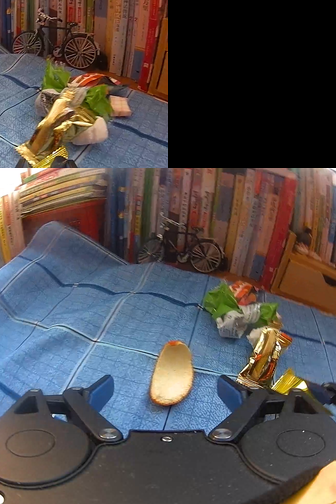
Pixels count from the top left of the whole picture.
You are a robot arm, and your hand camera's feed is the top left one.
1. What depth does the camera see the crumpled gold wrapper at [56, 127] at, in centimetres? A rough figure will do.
17
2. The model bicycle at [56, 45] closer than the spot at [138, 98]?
No
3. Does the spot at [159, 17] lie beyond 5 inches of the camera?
Yes
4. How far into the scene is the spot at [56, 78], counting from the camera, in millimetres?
262
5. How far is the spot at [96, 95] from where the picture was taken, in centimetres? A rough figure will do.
23
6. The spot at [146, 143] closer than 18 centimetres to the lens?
No
